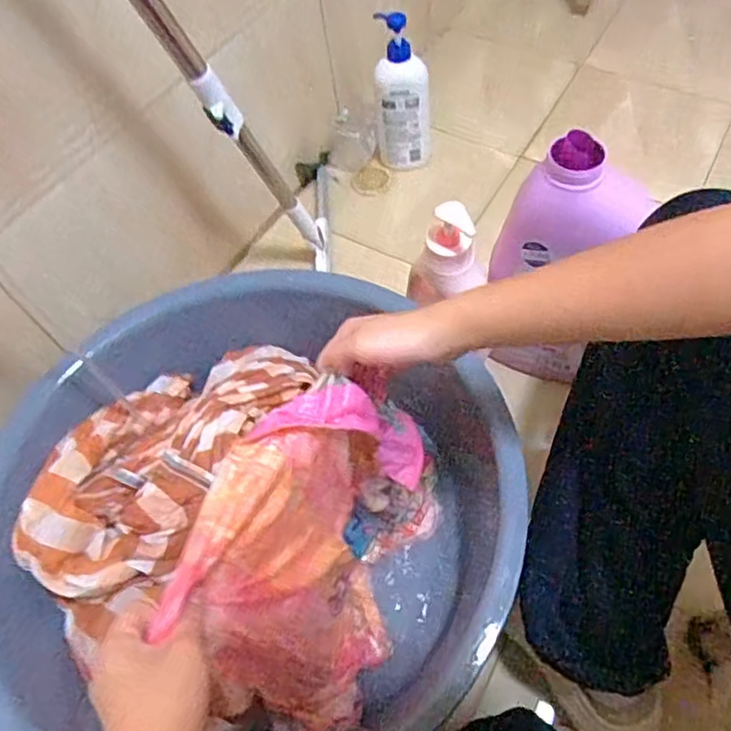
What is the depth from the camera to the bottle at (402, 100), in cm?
94.8
